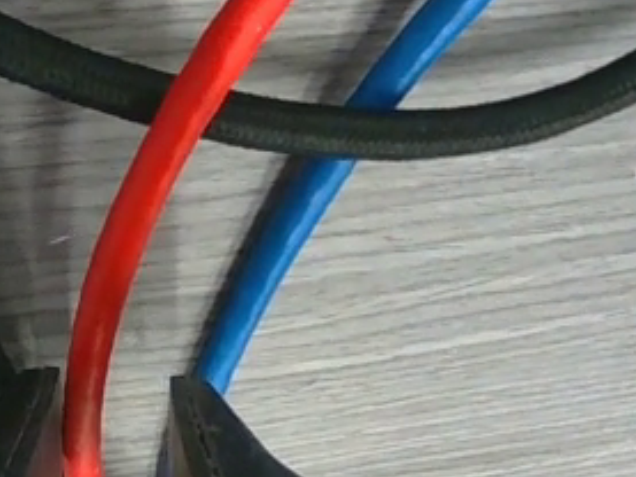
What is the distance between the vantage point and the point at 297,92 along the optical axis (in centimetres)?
13.9

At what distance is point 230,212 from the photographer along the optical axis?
5.79 inches

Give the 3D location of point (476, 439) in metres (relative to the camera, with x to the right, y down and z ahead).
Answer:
(0.029, 0.039, 0.198)

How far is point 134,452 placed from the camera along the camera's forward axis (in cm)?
17.0

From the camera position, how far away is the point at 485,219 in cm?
16.4

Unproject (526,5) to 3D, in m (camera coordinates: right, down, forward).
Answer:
(0.027, -0.032, 0.143)

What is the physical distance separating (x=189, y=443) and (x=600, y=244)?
9.2cm

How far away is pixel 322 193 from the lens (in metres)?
0.144

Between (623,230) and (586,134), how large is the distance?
0.075ft

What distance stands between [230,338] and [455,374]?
0.050 m

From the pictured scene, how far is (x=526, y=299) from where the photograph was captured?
17.9 centimetres

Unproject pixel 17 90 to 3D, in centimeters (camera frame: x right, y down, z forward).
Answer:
(-3.9, -1.9, 12.5)

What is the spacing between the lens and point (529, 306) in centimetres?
18.0

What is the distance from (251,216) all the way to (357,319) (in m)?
0.031

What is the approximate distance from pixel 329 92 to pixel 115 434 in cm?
7.0

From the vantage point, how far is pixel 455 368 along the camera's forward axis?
0.184m

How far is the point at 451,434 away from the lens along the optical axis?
195 mm

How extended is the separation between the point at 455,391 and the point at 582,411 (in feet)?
0.099
